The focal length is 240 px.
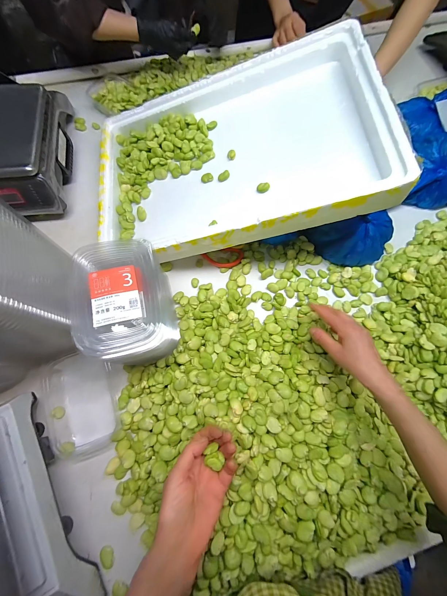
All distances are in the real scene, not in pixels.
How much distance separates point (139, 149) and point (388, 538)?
825 millimetres

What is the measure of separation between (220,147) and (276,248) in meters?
0.234

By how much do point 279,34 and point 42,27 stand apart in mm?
575

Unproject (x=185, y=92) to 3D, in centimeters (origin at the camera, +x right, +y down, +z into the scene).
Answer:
(-7.9, -42.8, 49.9)

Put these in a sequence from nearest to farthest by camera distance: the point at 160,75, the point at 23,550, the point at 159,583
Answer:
the point at 159,583
the point at 23,550
the point at 160,75

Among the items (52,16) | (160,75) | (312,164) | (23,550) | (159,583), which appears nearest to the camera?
(159,583)

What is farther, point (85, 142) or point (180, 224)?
point (85, 142)

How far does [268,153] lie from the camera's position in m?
0.465

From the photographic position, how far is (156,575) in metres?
0.234

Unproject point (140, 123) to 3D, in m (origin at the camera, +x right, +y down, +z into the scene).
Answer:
(-0.188, -0.395, 0.542)

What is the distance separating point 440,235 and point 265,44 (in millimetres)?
704

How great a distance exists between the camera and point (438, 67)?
2.337 ft

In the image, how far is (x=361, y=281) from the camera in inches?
19.81

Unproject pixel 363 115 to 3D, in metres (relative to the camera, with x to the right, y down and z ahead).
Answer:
(0.235, -0.307, 0.404)

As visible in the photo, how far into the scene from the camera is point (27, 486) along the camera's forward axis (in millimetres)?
314

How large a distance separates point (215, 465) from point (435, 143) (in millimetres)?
726

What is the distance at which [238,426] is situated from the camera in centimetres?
36.8

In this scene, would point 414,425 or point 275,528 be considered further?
point 275,528

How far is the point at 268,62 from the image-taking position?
459 mm

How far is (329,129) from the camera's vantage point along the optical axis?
441 mm

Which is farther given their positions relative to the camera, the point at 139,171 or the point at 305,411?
the point at 139,171

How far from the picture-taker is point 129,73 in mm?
655

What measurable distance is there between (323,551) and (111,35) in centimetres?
105.0
